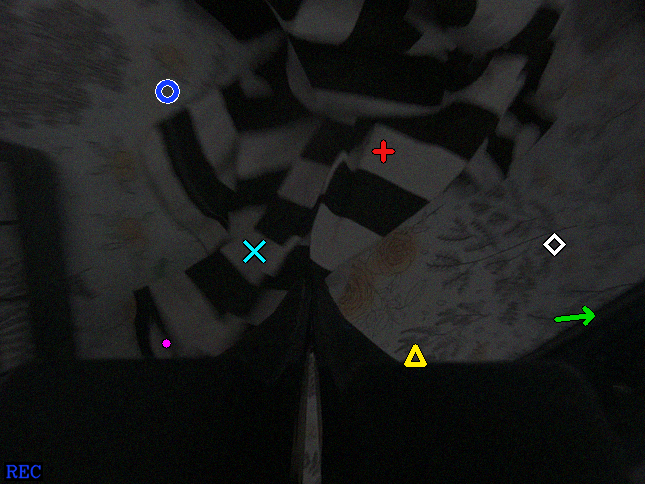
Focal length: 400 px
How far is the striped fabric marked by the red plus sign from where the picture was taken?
~5.7 inches
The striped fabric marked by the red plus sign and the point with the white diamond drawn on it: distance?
~8.0 inches
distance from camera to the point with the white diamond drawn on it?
~11.1 inches
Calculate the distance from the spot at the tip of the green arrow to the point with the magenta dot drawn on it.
~11.9 inches
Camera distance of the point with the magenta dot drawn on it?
~8.2 inches
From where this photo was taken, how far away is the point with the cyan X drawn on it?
~8.0 inches
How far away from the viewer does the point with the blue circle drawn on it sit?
~8.3 inches
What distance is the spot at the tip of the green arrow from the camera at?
~11.6 inches
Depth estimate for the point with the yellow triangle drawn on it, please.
~10.3 inches
